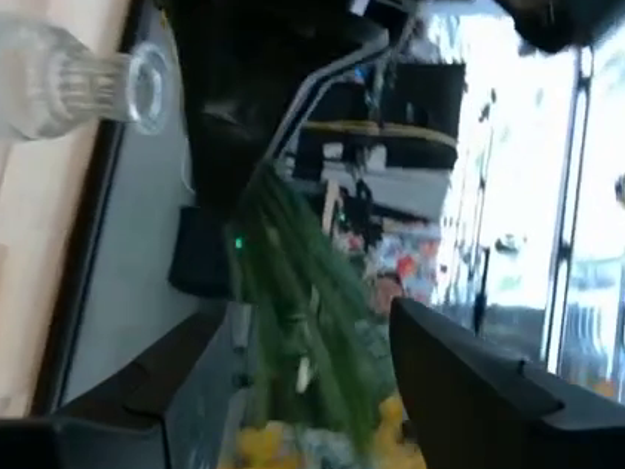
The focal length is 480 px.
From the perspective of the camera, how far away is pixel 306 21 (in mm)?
122

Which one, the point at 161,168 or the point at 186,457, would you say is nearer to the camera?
the point at 186,457

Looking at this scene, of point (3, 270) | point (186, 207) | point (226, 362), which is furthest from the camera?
point (186, 207)

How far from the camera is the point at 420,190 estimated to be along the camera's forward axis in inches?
134.90

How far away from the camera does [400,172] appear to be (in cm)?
342.4

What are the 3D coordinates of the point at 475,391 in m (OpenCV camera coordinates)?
(0.023, 0.023, 0.071)

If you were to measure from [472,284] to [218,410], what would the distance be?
360.2cm

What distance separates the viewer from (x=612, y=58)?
134.33 inches

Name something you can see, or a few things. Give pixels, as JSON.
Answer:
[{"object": "green stems", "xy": [305, 318]}]

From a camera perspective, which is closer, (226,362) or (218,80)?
(226,362)

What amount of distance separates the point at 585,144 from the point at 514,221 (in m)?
0.684

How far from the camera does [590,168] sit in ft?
11.083

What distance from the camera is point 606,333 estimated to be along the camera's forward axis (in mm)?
3166

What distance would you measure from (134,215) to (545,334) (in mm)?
2731

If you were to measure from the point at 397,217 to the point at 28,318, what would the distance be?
11.033 ft

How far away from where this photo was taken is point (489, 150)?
3601 mm

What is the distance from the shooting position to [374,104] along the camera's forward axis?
3149mm

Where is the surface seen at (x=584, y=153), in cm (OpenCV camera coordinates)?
(182.2, -54.6, 341.6)
